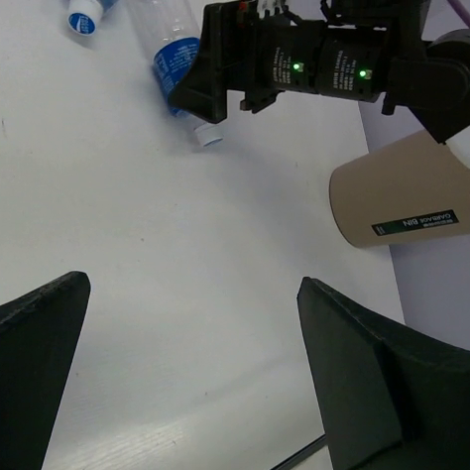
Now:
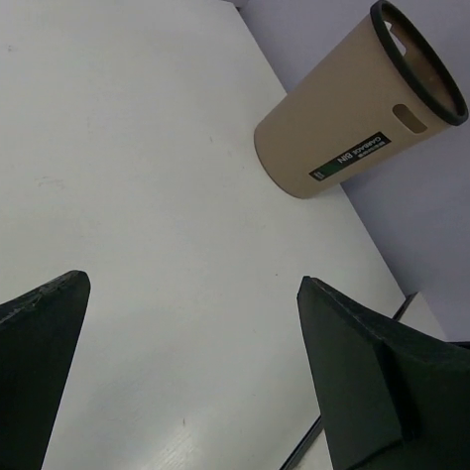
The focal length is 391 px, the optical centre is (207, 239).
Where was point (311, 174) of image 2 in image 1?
[373, 226]
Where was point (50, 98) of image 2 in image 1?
hidden
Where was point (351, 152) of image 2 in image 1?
[418, 219]
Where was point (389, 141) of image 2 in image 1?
[457, 221]
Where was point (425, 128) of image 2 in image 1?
out of view
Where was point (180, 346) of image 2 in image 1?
[221, 329]
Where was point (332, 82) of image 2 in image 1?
[423, 153]
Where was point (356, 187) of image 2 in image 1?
[404, 255]
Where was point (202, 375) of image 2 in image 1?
[231, 361]
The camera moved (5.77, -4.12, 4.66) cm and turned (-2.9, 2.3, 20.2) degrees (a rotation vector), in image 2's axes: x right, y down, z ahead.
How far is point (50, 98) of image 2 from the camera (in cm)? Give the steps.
In image 1: hidden, so can't triangulate
Depth ≈ 43.5 cm
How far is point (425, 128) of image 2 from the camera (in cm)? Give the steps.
In image 1: out of view, so can't triangulate
Depth ≈ 49.0 cm
